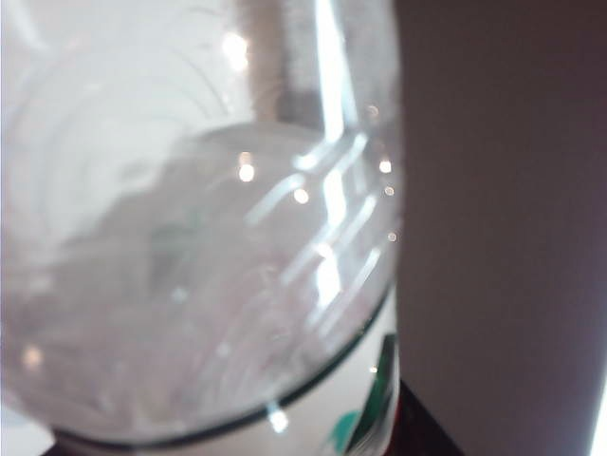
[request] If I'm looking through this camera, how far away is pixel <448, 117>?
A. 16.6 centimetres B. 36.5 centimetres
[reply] B
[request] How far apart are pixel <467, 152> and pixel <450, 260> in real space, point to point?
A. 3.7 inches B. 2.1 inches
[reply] A
